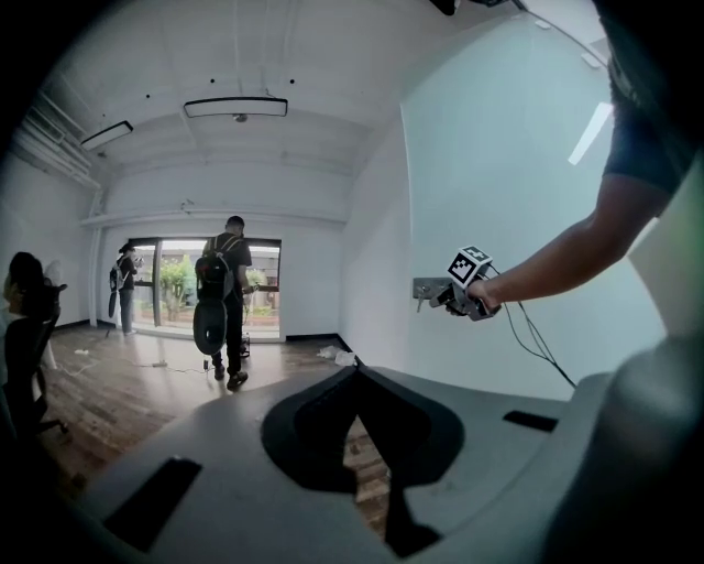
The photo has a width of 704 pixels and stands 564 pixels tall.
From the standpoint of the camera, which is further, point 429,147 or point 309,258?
point 309,258

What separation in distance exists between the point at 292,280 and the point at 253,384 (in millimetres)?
1723

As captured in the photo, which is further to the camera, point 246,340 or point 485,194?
point 246,340

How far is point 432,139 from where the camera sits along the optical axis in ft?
1.809

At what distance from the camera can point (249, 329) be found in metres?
2.648

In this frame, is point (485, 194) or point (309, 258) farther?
point (309, 258)

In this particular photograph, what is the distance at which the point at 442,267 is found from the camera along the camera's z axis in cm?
57.0

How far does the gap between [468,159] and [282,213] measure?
2.494 metres

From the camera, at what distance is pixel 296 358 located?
2069 millimetres

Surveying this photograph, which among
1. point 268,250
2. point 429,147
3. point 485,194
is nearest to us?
point 485,194

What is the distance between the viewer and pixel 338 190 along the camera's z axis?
2.734m

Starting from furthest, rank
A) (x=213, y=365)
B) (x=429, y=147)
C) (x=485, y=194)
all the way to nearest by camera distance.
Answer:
(x=213, y=365), (x=429, y=147), (x=485, y=194)

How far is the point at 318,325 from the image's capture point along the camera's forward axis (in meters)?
2.846

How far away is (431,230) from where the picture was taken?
1.984ft

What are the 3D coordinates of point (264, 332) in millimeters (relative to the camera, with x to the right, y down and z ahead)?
(-1603, 896, 2712)

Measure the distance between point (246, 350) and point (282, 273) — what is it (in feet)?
4.349

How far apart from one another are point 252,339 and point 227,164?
3083mm

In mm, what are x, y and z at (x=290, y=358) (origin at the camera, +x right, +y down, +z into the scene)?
(-848, 1031, 2050)

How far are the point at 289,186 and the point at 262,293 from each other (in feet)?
6.288

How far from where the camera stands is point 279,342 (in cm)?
262.7

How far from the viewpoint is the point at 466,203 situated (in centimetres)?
46.8

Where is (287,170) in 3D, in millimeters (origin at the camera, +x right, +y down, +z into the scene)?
(-1155, -1967, 2469)

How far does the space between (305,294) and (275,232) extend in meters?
1.180
